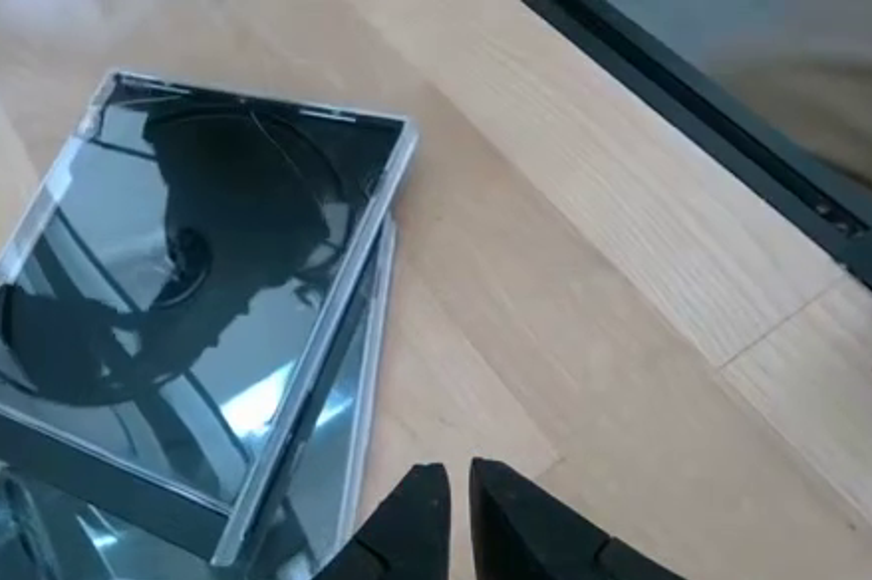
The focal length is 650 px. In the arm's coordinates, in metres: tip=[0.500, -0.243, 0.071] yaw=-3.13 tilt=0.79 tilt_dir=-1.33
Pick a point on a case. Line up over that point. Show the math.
Case: pixel (124, 376)
Going straight down, the gripper lands at: (489, 534)
Gap right in the picture ~ -0.101 m
Gap up in the picture ~ 0.047 m
Picture right, in the arm's axes = (cos(yaw), sin(yaw)) = (cos(-3.13), sin(-3.13)) = (-1.000, -0.012)
Picture up, in the arm's axes = (-sin(yaw), cos(yaw)) = (0.012, -1.000)
Move = gap right * picture right + gap up * picture up = -0.101 * (-1.000, -0.012) + 0.047 * (0.012, -1.000) = (0.102, -0.046) m
New position = tip + move = (0.500, -0.243) + (0.102, -0.046) = (0.602, -0.289) m
Length of the move = sqrt(0.102**2 + (-0.046)**2) = 0.112 m
Lined up to begin with (within 0.02 m)? 0.112 >= 0.02, so no
